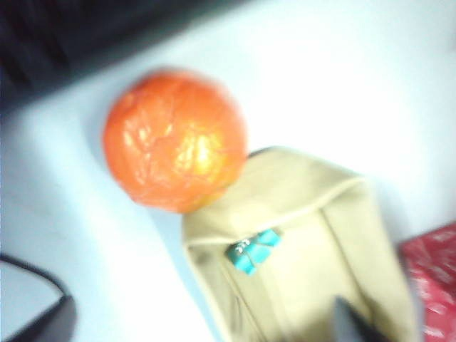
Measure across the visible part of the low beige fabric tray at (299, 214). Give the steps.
Physical size ≈ 11.6 cm
Edge pixels: (183, 245), (391, 245)
Apparent size = 391 - 183 = 208 px
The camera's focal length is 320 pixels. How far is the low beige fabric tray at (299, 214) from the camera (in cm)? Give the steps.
Distance from the camera = focal length * physical size / apparent size = 320 * 11.6 / 208 = 17.8 cm
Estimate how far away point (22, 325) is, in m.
0.211
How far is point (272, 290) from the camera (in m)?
0.221
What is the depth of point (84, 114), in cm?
20.0
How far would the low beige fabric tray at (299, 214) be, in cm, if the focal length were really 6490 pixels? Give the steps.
Distance from the camera = focal length * physical size / apparent size = 6490 * 11.6 / 208 = 361.9 cm
